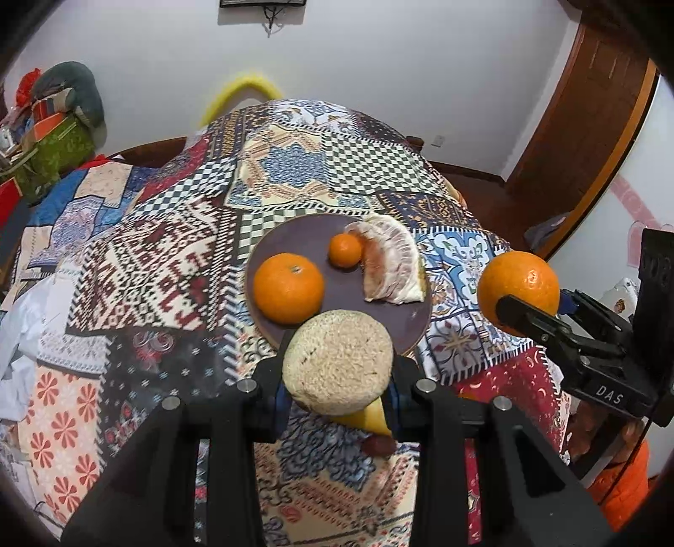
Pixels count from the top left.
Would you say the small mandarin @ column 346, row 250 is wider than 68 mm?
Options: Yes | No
No
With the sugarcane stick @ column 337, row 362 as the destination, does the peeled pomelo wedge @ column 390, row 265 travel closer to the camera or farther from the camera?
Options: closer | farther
closer
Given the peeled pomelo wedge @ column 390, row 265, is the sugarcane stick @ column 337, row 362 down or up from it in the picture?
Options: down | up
down
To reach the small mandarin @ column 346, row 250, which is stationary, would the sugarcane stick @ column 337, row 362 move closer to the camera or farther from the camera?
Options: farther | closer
farther
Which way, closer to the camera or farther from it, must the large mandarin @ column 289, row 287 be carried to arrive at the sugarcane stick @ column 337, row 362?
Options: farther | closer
closer
